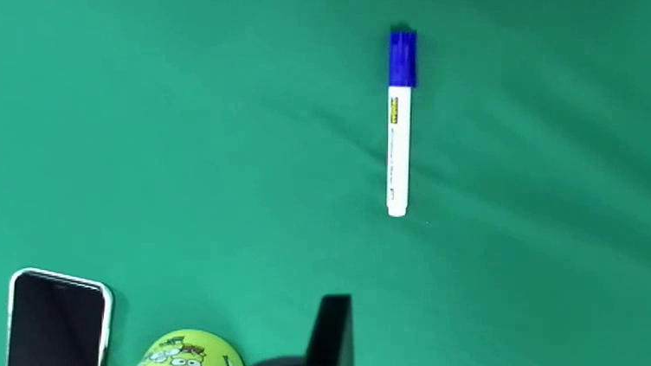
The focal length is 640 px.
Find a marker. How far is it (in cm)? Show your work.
Pixel: (398, 128)
Opposite edges: (397, 216), (403, 27)
Apparent size = √((403 − 397)² + (216 − 27)²) = 189 px
Real size ≈ 13.6 cm
Distance = focal length × real size / apparent size = 640 × 13.6 / 189 = 46.1 cm
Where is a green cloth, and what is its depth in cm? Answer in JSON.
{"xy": [586, 35], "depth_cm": 45.4}
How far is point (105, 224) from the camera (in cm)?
48.3
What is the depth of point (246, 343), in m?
0.523
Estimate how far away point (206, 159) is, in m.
0.471
